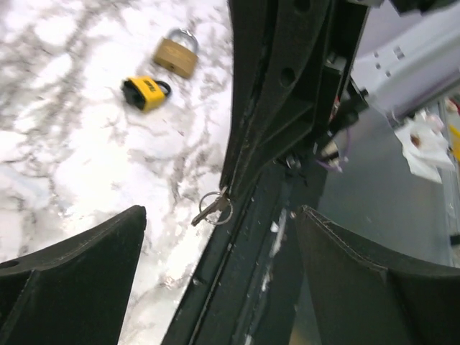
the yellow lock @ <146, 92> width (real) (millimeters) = 59
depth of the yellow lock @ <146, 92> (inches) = 15
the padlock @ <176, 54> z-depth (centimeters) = 46
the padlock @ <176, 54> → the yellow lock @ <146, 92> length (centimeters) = 11
